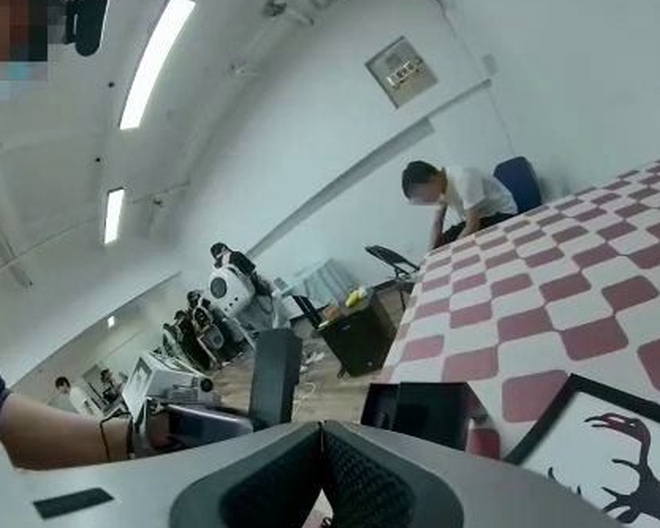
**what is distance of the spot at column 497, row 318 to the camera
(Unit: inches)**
~14.1 inches

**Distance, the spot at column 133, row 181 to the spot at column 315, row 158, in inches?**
~104.8 inches

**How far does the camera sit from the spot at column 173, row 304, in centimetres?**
~470.1 centimetres

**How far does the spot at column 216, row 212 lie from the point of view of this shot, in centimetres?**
~362.7 centimetres

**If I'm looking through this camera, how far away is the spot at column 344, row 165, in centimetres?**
~255.4 centimetres

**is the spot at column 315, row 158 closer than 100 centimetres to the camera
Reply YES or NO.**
NO

